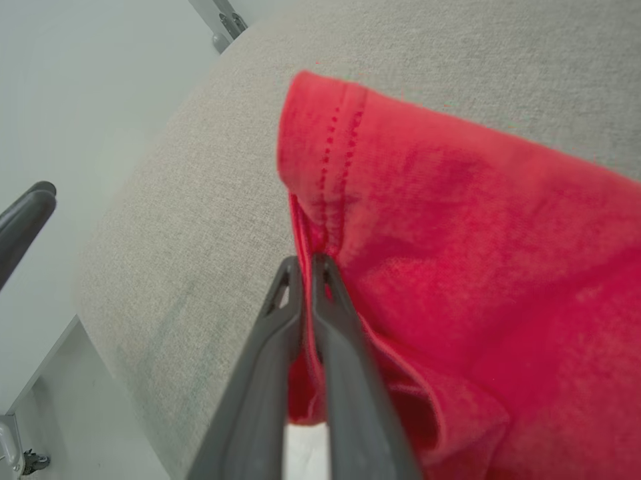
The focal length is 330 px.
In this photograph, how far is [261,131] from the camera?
29.2cm

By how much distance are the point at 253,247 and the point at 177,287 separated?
75mm

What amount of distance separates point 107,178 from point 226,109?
576 millimetres

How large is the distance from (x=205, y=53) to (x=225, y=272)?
949 millimetres

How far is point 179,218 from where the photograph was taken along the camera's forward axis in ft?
0.941

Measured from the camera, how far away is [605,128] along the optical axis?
0.159 metres

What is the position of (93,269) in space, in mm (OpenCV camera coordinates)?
(-238, 31, 328)

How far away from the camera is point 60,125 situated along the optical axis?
65.2cm

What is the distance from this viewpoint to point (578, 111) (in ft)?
0.559

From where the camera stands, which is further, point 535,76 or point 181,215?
point 181,215

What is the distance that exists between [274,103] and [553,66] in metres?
0.210

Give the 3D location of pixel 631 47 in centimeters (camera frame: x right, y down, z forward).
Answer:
(16.4, -10.2, 17.7)

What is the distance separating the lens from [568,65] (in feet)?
0.614

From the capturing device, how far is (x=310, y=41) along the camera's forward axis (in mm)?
345

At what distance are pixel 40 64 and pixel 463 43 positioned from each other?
2.493ft

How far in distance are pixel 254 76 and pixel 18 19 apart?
528mm

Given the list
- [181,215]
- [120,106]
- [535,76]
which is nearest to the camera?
[535,76]

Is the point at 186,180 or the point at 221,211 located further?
the point at 186,180

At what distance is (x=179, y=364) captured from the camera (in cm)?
21.6

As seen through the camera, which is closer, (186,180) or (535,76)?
(535,76)

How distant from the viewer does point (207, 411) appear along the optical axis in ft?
0.626

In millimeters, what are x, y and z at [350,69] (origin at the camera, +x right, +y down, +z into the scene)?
(26, -144, 279)

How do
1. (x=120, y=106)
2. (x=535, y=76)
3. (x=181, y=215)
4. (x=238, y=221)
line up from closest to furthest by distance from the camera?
(x=535, y=76)
(x=238, y=221)
(x=181, y=215)
(x=120, y=106)
